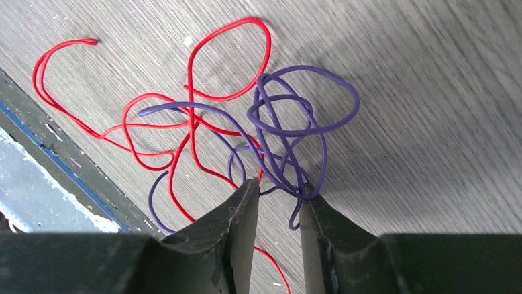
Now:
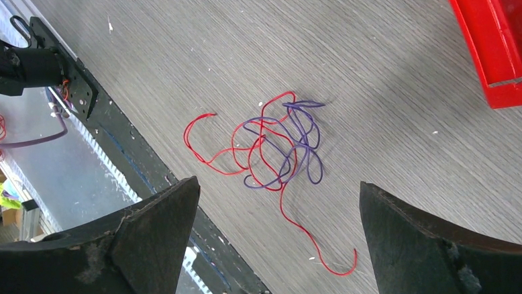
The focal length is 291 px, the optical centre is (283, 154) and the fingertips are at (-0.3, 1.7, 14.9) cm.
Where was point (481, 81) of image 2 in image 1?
out of view
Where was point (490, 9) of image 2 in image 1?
out of view
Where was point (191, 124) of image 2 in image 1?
[49, 54]
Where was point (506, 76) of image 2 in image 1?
out of view
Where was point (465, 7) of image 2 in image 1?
out of view
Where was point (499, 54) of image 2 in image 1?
out of view
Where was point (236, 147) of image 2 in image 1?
[147, 123]
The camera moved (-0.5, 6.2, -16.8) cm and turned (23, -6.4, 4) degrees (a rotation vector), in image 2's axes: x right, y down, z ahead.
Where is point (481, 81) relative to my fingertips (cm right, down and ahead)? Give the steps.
Match in image 1: out of view, so can't triangulate
Estimated depth ≈ 18.7 cm
Right of the camera ≈ 12.9 cm
Down from the camera ≈ -4.7 cm
Offset = (right, down, depth) - fingertips = (12.9, -4.7, 18.7) - (-0.3, 1.7, 14.9) = (13.2, -6.4, 3.8) cm
If I closed now, would that point be between the fingertips? no
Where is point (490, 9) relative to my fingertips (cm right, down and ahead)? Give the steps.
Match in image 1: out of view, so can't triangulate
Estimated depth ≈ 16.7 cm
Right of the camera = (x - centre x) × depth / focal length = (490 - 283) × 16.7 / 291 = 11.9 cm
Down from the camera = (y - centre y) × depth / focal length = (9 - 154) × 16.7 / 291 = -8.3 cm
Offset = (right, down, depth) - fingertips = (11.9, -8.3, 16.7) - (-0.3, 1.7, 14.9) = (12.2, -10.0, 1.8) cm
If I closed now, would that point be between the fingertips? no
